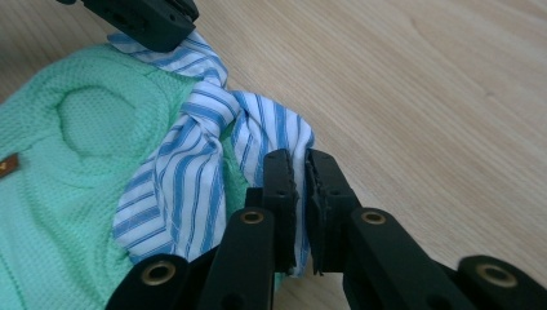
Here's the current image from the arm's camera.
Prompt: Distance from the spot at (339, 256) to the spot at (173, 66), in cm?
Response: Looks like 10.7 centimetres.

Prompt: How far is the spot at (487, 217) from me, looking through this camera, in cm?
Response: The depth is 11.9 centimetres.

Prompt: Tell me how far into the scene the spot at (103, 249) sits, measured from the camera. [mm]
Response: Somewhere near 96 millimetres.

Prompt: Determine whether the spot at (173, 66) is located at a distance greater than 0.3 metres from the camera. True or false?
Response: False.

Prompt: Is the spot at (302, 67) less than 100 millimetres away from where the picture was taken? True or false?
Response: False.

